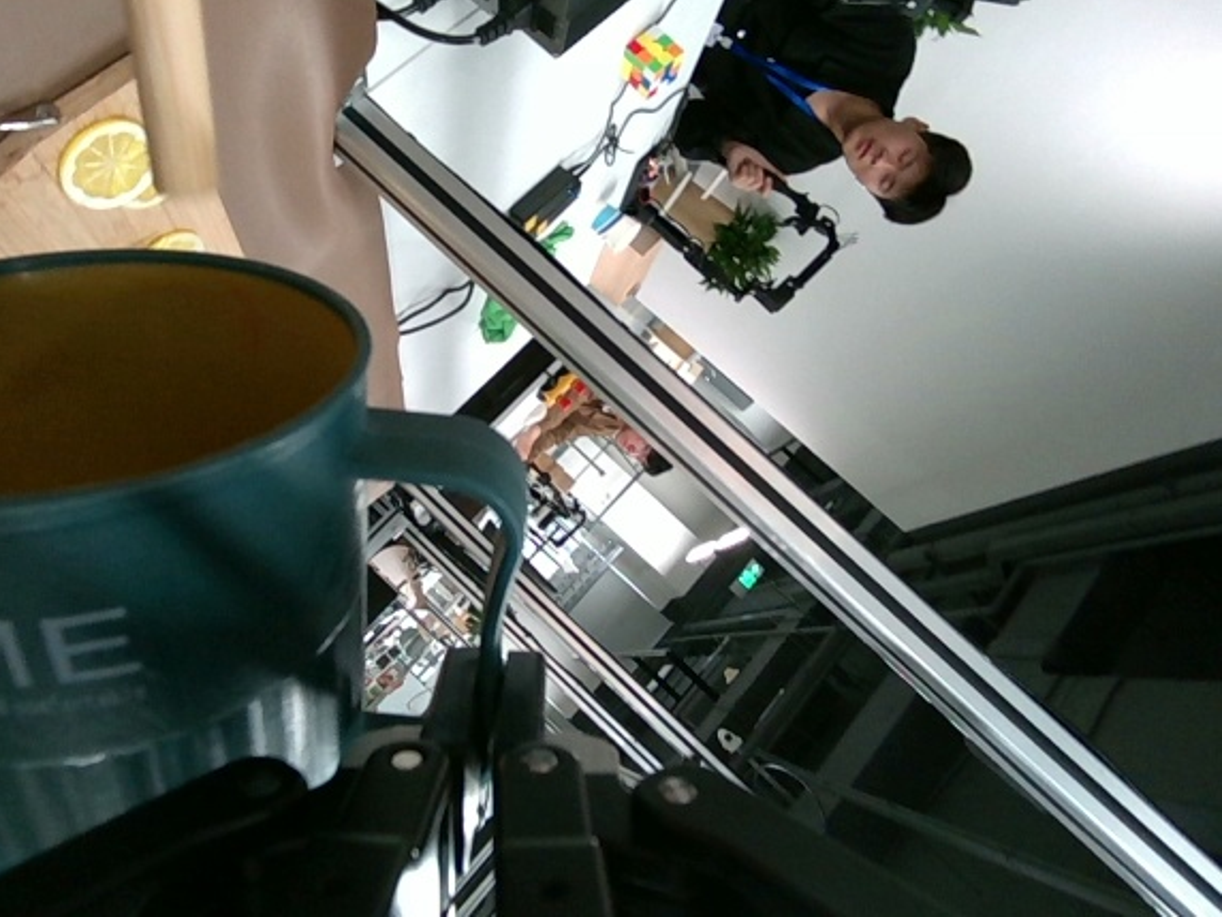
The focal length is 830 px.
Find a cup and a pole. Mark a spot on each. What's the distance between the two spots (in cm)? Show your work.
Cup: at (90, 597), depth ≈ 9.5 cm
Pole: at (167, 43), depth ≈ 14.7 cm
Offset across the image ≈ 8.9 cm
Depth offset = 14.7 − 9.5 = 5.2 cm
Distance = √(offset across the image² + depth offset²) = √(8.9² + 5.2²) = 10.3 cm
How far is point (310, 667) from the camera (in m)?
0.12
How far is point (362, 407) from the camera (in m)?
0.12
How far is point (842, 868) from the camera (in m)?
0.10
